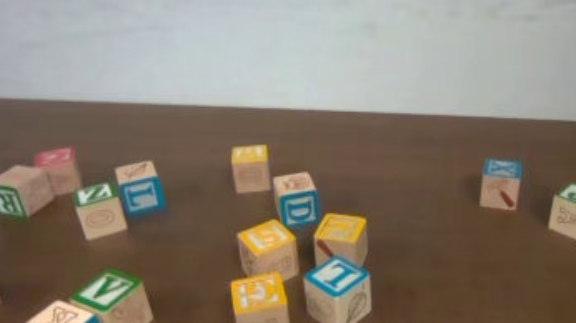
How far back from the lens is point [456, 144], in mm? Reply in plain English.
Relative to the camera, point [456, 144] sits at a depth of 544 millimeters.

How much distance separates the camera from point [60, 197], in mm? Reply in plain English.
The range from the camera to point [60, 197] is 516 millimeters.

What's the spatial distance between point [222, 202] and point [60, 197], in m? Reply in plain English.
As the crow flies, point [222, 202] to point [60, 197] is 0.146 meters.

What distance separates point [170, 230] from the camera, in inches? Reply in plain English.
In this image, the depth of point [170, 230] is roughly 17.7 inches.

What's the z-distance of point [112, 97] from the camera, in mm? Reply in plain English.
The camera is separated from point [112, 97] by 718 millimeters.

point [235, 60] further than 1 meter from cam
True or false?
False

